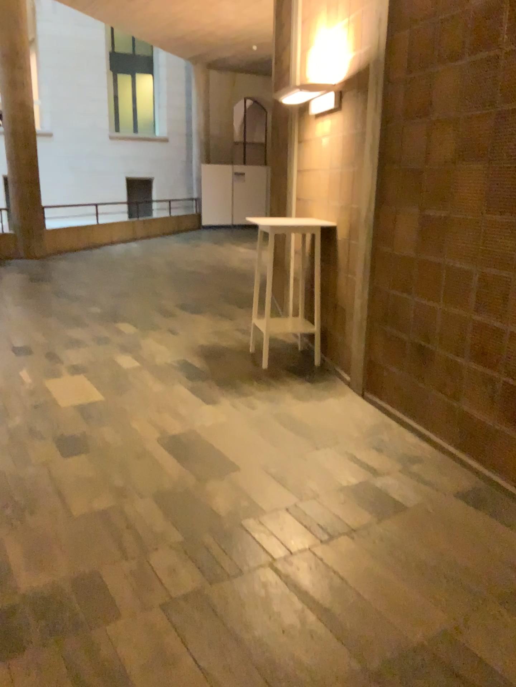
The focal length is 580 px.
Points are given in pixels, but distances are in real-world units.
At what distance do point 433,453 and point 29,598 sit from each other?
2.19 meters

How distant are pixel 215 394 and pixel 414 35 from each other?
2.57 metres

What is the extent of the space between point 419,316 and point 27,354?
3280 mm

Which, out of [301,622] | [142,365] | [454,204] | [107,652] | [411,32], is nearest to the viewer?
[107,652]

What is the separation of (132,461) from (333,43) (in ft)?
10.2

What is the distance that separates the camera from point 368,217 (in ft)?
12.5

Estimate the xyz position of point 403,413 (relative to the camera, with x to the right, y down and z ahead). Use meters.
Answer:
(0.91, 0.45, 3.64)

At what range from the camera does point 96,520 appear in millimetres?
2562

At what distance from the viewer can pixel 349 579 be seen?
2.23 metres

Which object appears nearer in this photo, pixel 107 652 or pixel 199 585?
pixel 107 652

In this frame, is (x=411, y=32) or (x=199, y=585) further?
(x=411, y=32)

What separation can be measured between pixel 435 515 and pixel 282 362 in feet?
7.54

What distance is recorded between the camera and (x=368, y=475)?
303 centimetres

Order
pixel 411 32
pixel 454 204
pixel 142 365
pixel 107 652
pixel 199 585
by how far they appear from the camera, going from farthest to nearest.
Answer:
pixel 142 365 > pixel 411 32 > pixel 454 204 > pixel 199 585 > pixel 107 652

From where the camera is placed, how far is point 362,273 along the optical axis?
3.94 meters

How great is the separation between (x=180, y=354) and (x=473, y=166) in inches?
114

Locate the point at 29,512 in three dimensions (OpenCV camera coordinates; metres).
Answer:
(-1.04, 0.78, 2.62)

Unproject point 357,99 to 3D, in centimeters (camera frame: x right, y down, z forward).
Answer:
(68, -166, 395)

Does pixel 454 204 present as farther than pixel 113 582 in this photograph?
Yes

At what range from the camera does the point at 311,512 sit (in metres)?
2.67

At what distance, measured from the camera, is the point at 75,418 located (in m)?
3.66

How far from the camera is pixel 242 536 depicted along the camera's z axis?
2.48 meters

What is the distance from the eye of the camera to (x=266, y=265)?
4645 millimetres
